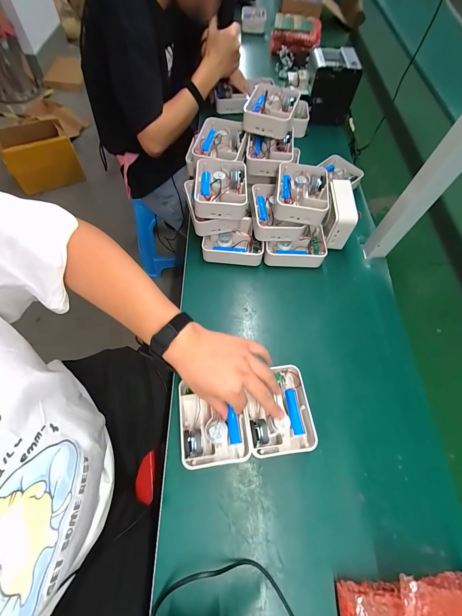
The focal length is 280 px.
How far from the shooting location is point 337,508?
404mm

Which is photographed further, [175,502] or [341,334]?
[341,334]

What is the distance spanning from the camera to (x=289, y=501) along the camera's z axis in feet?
1.337

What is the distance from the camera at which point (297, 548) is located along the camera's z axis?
1.252 ft

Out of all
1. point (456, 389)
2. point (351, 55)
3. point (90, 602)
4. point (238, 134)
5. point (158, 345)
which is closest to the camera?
point (158, 345)

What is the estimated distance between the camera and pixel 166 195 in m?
0.961

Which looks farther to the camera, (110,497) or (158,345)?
(110,497)

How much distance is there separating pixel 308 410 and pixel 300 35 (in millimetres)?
1334

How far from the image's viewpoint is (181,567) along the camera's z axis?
372 mm

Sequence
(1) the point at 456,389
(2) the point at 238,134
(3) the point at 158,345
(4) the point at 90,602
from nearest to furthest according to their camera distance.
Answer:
(3) the point at 158,345
(4) the point at 90,602
(1) the point at 456,389
(2) the point at 238,134

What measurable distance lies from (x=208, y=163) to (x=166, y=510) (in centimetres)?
61.4

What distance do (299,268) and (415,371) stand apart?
11.76 inches

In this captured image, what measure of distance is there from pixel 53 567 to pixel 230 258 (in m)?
0.529

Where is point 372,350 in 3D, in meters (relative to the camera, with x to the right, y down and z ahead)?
(0.279, 0.083, 0.542)

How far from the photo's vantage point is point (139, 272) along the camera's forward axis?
0.409 m

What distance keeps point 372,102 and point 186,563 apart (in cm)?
113.5

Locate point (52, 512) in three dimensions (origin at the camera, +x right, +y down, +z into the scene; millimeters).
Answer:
(-211, 242, 326)

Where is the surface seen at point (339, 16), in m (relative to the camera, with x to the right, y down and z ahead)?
(0.577, -1.548, 1.464)

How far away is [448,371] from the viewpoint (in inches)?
20.57

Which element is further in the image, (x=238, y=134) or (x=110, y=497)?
(x=238, y=134)

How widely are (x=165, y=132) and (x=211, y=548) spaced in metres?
0.970

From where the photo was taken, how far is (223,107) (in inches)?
33.81

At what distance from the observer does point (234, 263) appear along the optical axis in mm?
591
